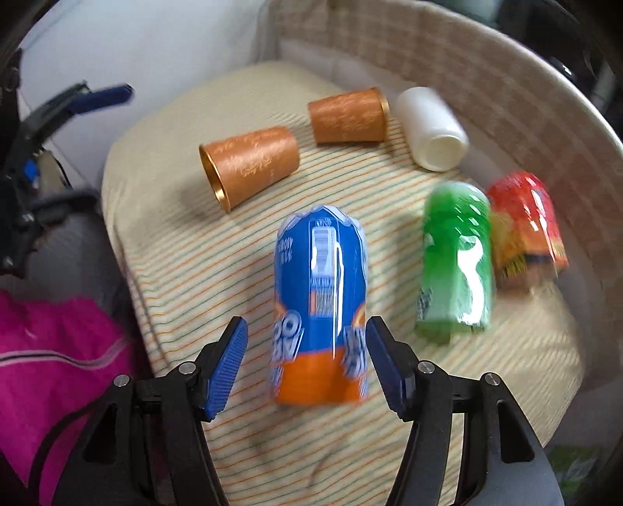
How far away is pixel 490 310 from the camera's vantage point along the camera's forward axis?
0.414 feet

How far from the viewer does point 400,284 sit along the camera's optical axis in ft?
0.619

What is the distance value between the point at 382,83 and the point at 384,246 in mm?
280

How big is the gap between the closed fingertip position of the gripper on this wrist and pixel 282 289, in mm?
25

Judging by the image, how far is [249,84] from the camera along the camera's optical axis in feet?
1.195

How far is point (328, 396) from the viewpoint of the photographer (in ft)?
0.353

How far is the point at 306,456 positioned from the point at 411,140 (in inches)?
12.12

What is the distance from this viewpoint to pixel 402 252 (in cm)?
20.1

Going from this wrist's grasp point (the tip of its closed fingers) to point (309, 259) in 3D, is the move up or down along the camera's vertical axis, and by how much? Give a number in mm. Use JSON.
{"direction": "up", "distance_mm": 37}

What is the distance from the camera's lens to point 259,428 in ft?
0.476

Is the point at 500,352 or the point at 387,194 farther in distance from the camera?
the point at 387,194

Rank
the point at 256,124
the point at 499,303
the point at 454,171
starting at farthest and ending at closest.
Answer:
the point at 256,124
the point at 454,171
the point at 499,303

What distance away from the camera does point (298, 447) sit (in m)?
0.137

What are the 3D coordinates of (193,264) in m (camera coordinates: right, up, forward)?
(-0.105, -0.005, 0.205)

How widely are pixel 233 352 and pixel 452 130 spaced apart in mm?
263

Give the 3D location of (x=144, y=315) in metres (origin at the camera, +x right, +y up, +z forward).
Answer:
(-0.151, -0.052, 0.180)

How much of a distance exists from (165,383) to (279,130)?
0.219m

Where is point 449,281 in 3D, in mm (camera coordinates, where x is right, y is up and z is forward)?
(89, -14, 132)

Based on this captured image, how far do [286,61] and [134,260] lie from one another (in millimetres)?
536

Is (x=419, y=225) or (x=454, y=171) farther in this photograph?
(x=454, y=171)

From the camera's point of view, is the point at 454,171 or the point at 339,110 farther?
the point at 454,171

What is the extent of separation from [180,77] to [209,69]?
0.076 m

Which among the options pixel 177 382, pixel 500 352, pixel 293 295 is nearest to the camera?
pixel 177 382

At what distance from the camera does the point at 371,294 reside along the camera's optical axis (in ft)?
0.613

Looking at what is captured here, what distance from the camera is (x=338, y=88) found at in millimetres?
341

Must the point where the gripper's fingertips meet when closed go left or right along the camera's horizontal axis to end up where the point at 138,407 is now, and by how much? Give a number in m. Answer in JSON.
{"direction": "left", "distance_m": 0.060}

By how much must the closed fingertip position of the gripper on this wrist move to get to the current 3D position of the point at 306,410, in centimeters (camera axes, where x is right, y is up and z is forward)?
(-0.2, -7.5, 2.1)
